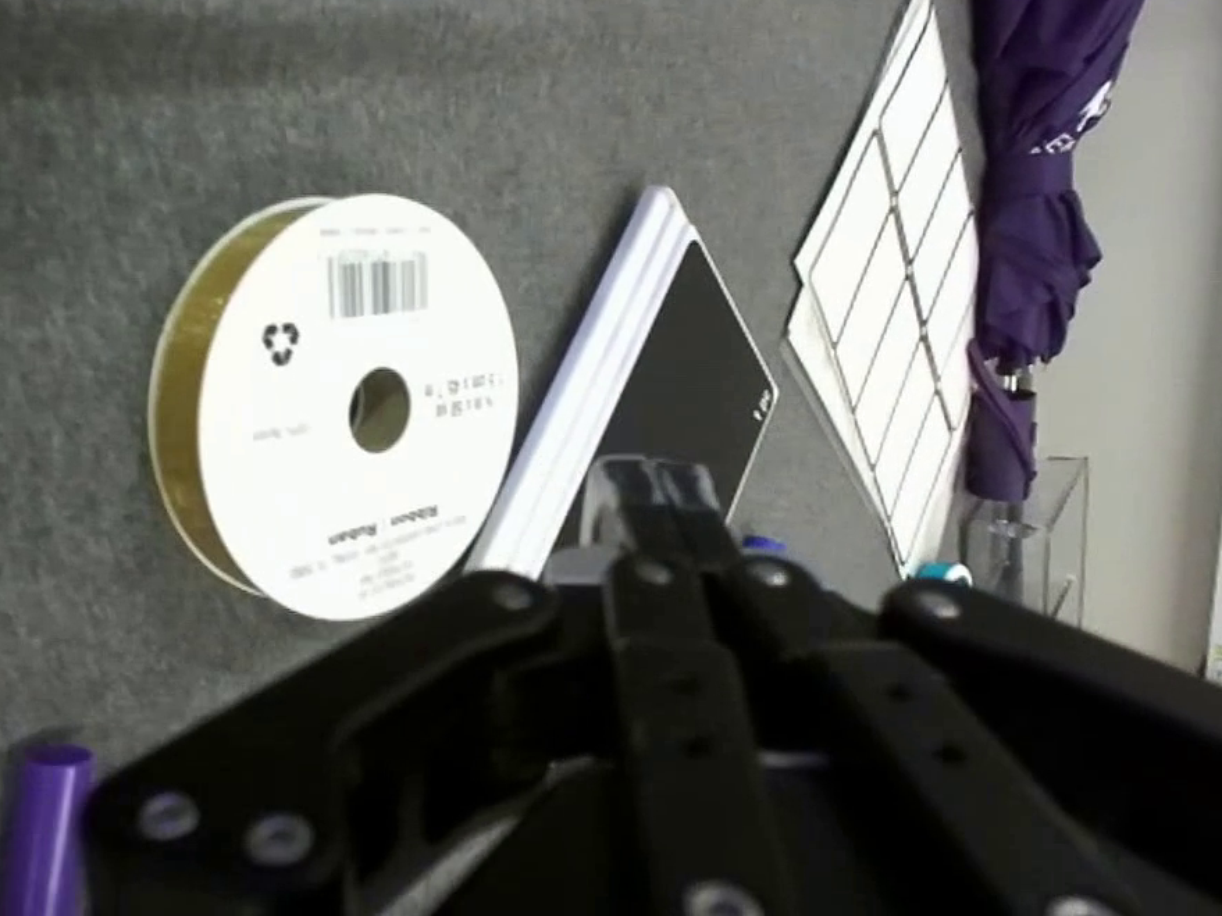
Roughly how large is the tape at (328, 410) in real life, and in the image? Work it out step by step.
Physical size ≈ 9.7 cm
Edges: (333, 198), (333, 620)
Apparent size = 620 - 198 = 422 px
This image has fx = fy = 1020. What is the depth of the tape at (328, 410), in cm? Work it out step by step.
Distance = focal length × physical size / apparent size = 1020 × 9.7 / 422 = 23.4 cm
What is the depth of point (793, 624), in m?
0.115
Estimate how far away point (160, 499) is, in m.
0.224
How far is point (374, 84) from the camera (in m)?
0.257
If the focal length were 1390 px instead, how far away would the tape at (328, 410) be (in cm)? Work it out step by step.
Distance = focal length × physical size / apparent size = 1390 × 9.7 / 422 = 32.0 cm
